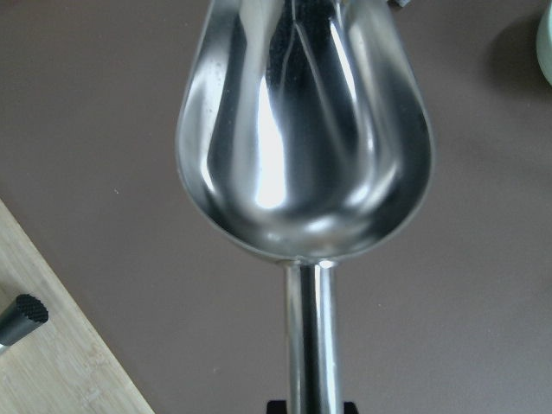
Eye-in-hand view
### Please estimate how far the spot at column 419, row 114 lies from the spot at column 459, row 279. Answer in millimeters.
236 mm

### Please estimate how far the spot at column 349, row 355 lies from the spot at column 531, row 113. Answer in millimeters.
288 mm

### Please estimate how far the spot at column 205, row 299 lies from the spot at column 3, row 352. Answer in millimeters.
172 mm

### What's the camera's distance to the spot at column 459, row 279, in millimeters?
364 mm

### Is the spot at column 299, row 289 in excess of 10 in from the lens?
no

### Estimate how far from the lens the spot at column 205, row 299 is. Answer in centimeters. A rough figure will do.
37 cm

